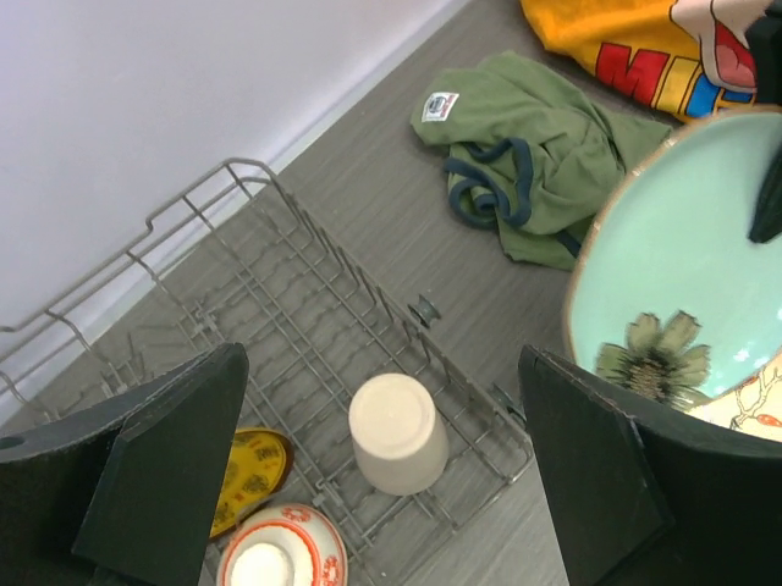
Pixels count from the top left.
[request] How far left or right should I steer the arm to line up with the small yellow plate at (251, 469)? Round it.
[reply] left by 12 centimeters
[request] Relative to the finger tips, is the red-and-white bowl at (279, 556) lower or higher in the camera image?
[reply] lower
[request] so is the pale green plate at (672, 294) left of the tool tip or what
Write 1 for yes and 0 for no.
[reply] 0
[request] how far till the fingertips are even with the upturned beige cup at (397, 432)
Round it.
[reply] 5 centimeters
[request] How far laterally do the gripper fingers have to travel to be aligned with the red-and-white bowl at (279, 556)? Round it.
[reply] left by 8 centimeters
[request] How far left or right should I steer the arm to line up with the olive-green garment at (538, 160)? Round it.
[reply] right by 16 centimeters
